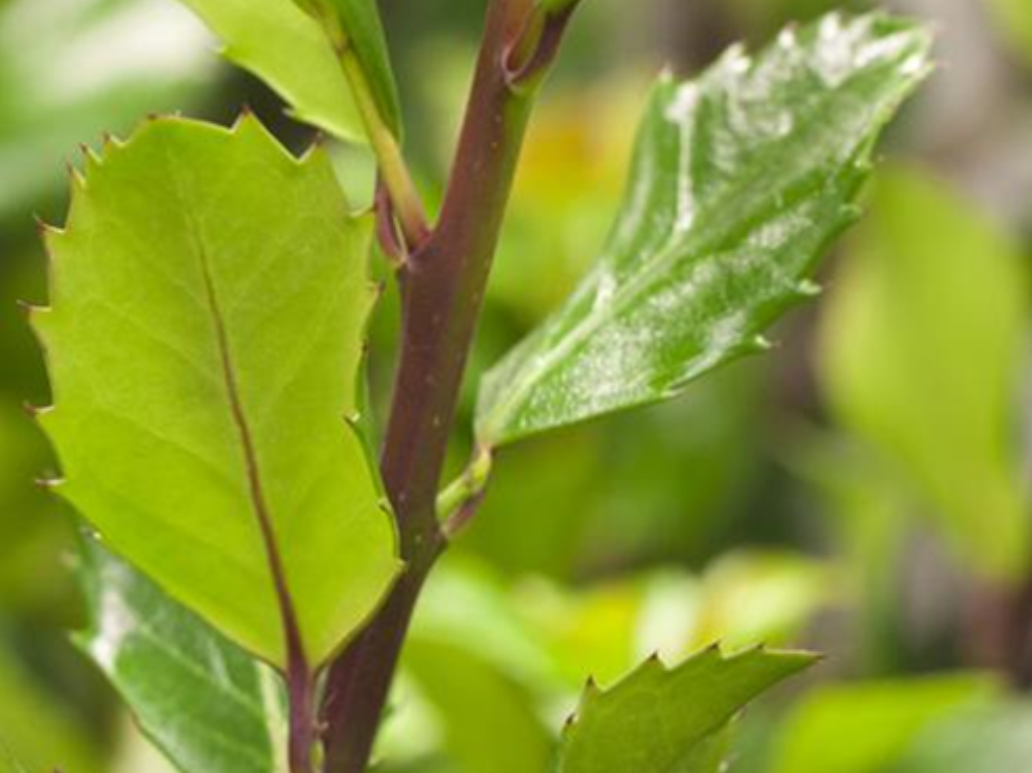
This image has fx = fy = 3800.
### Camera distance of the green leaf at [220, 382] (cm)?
approximately 32.6 centimeters

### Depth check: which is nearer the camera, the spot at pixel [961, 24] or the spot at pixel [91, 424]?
the spot at pixel [91, 424]

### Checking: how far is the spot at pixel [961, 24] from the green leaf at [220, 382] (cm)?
approximately 42.8 centimeters

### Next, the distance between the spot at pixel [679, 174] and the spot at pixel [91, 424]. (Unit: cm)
approximately 6.2 centimeters

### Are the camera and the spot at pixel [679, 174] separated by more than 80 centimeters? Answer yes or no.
no

